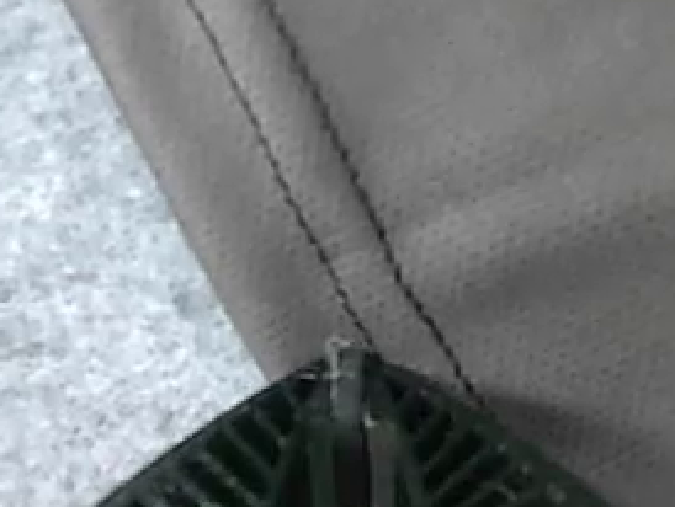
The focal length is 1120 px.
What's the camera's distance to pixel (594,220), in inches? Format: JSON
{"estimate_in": 4}

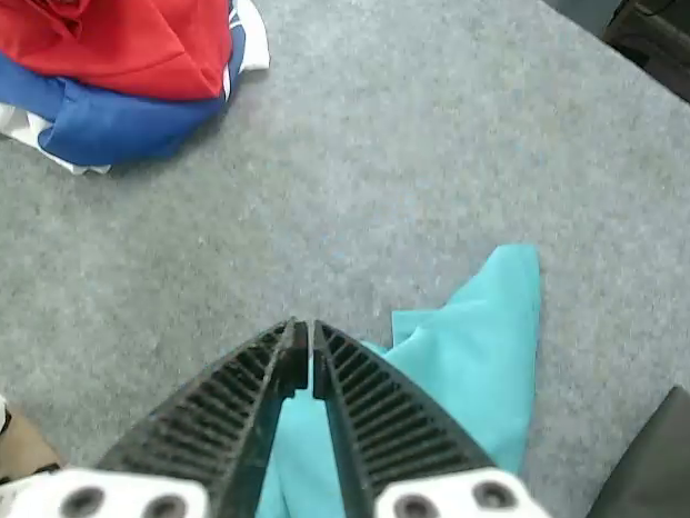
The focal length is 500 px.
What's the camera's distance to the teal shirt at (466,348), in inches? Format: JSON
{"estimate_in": 13}

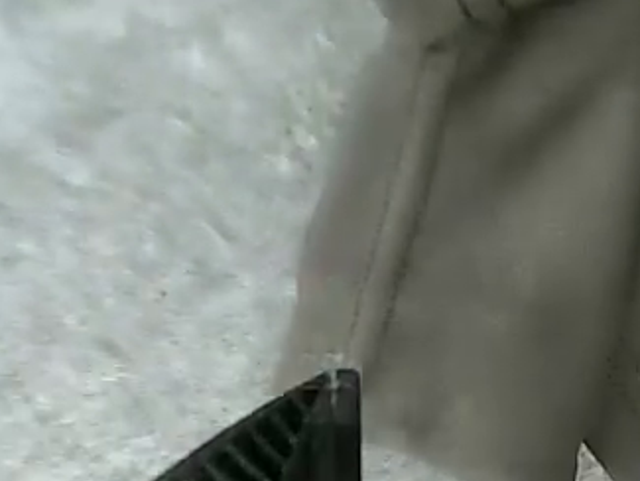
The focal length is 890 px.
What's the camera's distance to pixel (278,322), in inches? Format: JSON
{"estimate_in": 8}

